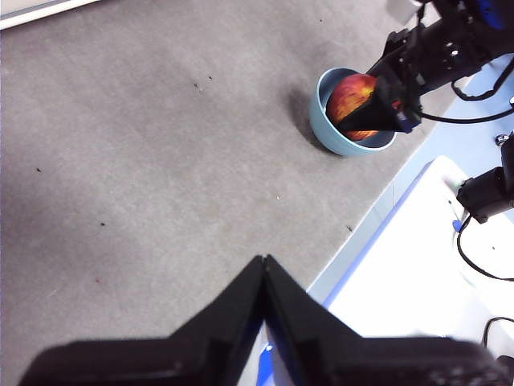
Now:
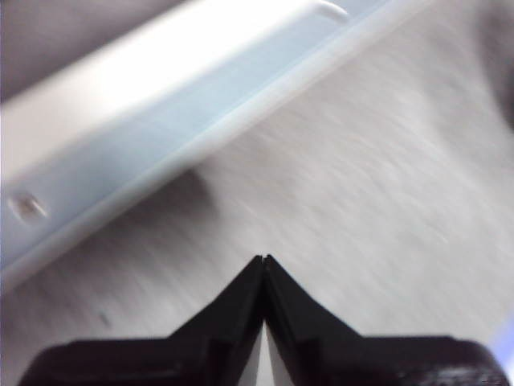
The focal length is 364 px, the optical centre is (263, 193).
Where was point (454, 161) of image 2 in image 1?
[281, 162]
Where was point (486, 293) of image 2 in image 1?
[315, 229]
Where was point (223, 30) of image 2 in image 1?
[151, 107]
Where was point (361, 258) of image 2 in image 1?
[233, 206]
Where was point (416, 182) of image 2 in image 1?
[260, 171]
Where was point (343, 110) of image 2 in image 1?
[214, 139]
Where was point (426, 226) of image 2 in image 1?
[270, 192]
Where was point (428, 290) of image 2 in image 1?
[276, 225]
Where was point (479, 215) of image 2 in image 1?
[302, 188]
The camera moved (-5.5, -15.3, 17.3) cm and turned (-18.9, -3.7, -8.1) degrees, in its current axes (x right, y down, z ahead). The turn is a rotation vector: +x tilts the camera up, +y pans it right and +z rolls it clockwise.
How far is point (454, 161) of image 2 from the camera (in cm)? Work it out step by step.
Same point in image 1: (281, 162)
Lens distortion: small
Without the rotation = (281, 162) rotated by (18.9, 3.7, 8.1) degrees = (321, 38)
Parallax in x = 321 - 454 = -133 px
Pixels from centre = 321 - 263 = 58 px
Depth = (focal length · move right - pixels from centre · move ahead) / parallax = (364 · (-5.5) - 58 · 17.3) / (-133) = (-2002 - 1003.4) / (-133) = -3005.4 / (-133) = 22.6 cm
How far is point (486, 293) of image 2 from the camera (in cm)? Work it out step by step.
Same point in image 1: (315, 229)
Lens distortion: small
Without the rotation = (315, 229) rotated by (18.9, 3.7, 8.1) degrees = (344, 116)
Parallax in y = 116 - 293 = -177 px
Pixels from centre = 116 - 193 = -77 px
Depth = (focal length · move down - pixels from centre · move ahead) / parallax = (364 · (-15.3) - (-77) · 17.3) / (-177) = (-5569.2 - (-1332.1)) / (-177) = -4237.1 / (-177) = 23.9 cm
